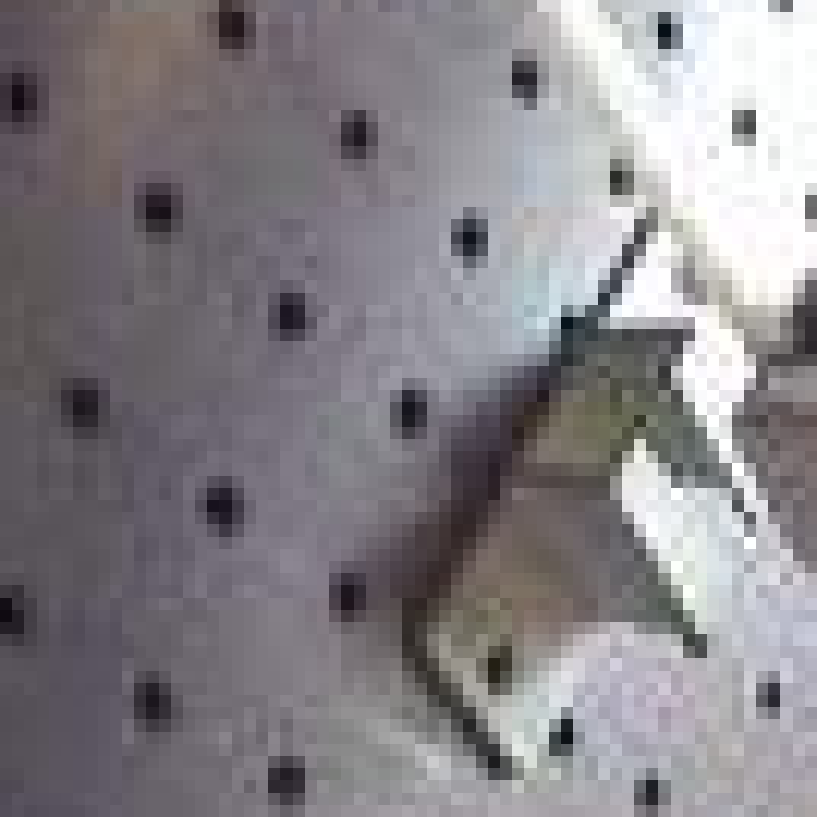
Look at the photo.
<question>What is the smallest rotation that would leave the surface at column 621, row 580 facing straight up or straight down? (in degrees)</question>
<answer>88 degrees</answer>
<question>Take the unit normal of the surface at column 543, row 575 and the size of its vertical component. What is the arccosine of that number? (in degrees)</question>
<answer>1 degree</answer>
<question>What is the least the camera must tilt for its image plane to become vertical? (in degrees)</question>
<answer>58 degrees</answer>
